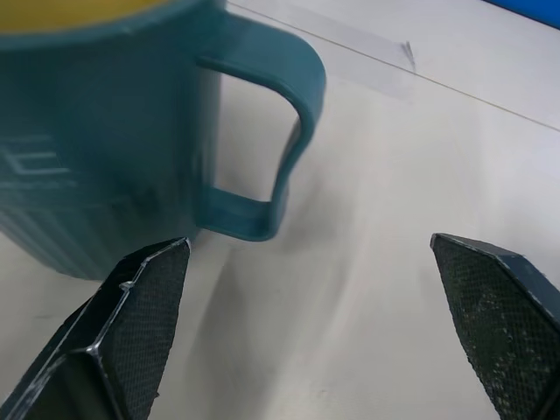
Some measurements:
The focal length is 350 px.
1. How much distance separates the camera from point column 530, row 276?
0.068 m.
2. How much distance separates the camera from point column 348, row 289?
0.130 m.
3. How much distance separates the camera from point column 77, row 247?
0.096 m.
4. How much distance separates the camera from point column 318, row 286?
0.129 m.
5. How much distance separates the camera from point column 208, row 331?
0.113 m.
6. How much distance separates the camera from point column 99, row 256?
0.102 m.
